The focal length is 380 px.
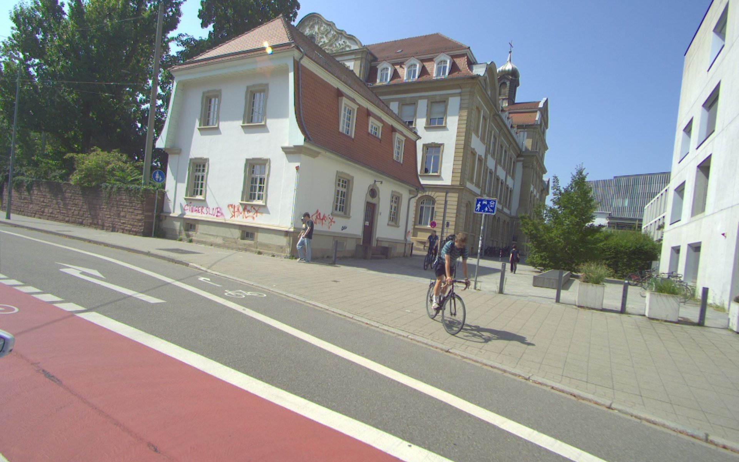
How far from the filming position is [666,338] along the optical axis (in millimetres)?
7569

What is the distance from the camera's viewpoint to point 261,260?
13887mm

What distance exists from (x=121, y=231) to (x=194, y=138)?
6260 mm

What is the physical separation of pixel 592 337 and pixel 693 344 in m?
1.99

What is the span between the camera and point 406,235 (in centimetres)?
2395

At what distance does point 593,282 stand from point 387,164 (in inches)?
514

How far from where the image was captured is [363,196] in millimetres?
19301

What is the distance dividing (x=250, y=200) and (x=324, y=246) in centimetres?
371

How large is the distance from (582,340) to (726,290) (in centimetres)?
996

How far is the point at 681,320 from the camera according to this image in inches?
376

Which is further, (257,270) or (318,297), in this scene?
(257,270)

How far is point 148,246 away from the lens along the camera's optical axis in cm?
1515

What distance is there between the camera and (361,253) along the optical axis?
61.7ft

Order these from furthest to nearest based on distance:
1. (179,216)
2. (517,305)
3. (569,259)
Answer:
(569,259) > (179,216) > (517,305)

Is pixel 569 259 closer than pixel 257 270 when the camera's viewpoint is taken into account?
No

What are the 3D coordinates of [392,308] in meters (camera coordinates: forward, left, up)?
(8.22, -0.45, -1.39)

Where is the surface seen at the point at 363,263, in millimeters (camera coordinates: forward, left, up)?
(16770, 362, -935)

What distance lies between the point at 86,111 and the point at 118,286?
26.5m

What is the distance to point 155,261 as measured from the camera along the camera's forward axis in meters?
11.8

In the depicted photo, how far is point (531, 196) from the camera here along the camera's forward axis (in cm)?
5806

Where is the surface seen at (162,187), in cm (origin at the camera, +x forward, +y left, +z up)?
(2213, 1218, 301)

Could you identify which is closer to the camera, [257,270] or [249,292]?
[249,292]

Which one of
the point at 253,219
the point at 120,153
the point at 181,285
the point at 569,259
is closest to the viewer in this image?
the point at 181,285
